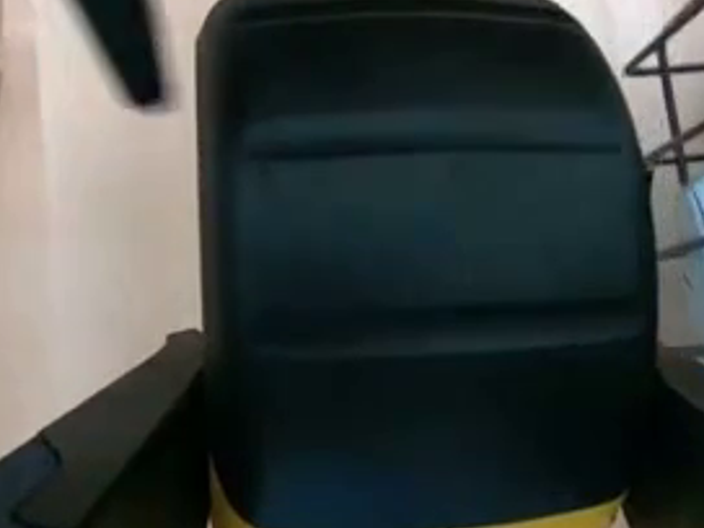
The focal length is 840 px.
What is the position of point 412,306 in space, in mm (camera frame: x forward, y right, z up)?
(83, 6, -4)

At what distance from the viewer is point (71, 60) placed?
0.272 meters

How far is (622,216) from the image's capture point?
0.087 m

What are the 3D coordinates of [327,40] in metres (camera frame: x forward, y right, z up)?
(0.088, -0.003, 0.024)

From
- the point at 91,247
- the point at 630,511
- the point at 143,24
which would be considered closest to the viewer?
the point at 143,24

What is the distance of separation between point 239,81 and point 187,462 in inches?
1.52

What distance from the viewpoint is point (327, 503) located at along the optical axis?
0.282 ft

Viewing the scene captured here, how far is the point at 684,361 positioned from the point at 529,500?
24mm

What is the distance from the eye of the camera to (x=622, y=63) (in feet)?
0.991

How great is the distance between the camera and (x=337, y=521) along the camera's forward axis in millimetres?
87

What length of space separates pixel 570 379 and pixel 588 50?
0.121ft

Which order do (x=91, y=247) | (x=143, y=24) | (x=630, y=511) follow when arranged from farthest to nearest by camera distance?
(x=91, y=247)
(x=630, y=511)
(x=143, y=24)

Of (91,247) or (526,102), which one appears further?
(91,247)

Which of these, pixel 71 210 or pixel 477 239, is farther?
pixel 71 210

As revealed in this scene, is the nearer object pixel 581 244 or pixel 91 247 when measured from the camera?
pixel 581 244

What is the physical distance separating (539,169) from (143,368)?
0.047m

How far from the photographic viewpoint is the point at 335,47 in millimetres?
87

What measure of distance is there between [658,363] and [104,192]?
0.211 m

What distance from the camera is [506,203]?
0.278 feet

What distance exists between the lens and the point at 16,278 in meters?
0.262

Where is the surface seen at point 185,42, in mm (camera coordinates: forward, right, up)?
(278, -56, 75)

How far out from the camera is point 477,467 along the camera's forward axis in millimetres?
87
